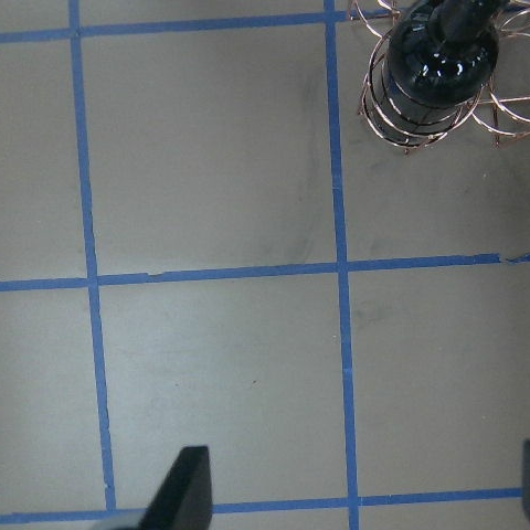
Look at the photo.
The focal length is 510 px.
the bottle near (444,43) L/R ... Right
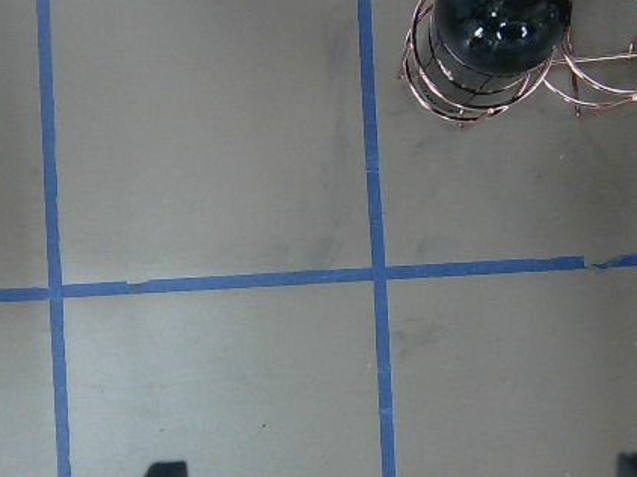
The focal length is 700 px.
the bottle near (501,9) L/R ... Right
